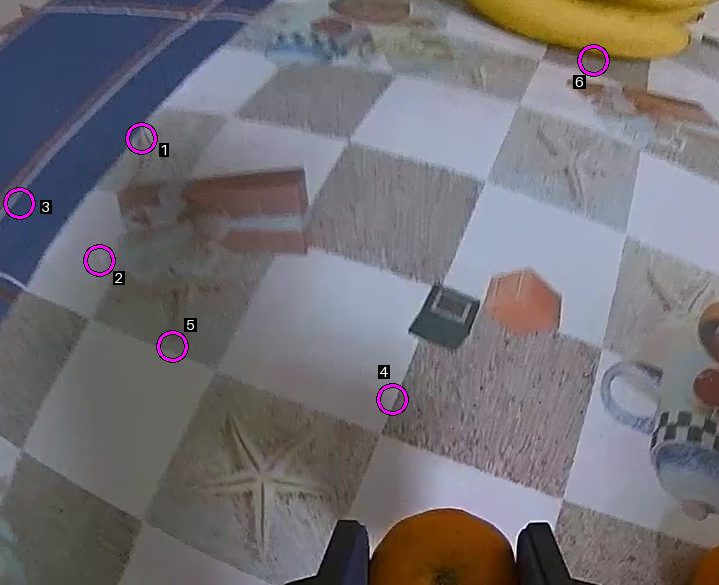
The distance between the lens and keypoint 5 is 20.5 cm.
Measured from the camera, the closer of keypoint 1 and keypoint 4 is keypoint 4.
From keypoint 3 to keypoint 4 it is 23.0 cm.
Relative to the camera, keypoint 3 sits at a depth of 25.8 cm.
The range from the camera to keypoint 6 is 30.1 cm.
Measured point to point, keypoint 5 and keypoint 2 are 6.4 cm apart.
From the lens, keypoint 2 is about 23.1 cm away.
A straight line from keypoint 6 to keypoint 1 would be 26.6 cm long.
